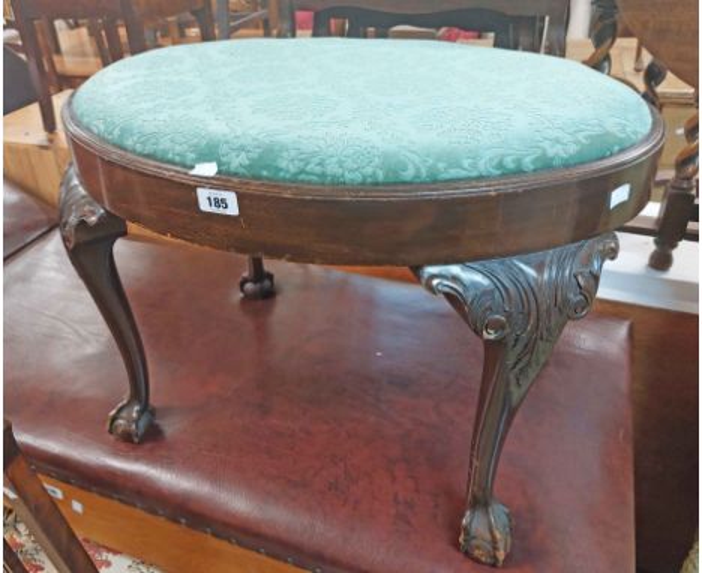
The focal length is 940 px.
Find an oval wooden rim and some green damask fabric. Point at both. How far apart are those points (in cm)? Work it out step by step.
Oval wooden rim: pixel (378, 189), depth: about 90.1 cm
Green damask fabric: pixel (357, 111), depth: about 98.0 cm
Difference in the image plane: about 9.2 cm
Depth difference = 98.0 - 90.1 = 7.9 cm
Distance = sqrt(difference in the image plane^2 + depth difference^2) = sqrt(9.2^2 + 7.9^2) = 12.1 cm
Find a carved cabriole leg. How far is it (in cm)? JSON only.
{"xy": [513, 354], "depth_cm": 100.9}
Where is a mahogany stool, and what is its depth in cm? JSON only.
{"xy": [371, 192], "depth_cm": 90.2}
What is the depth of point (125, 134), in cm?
100.0
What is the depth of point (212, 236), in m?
0.981
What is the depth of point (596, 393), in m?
1.466
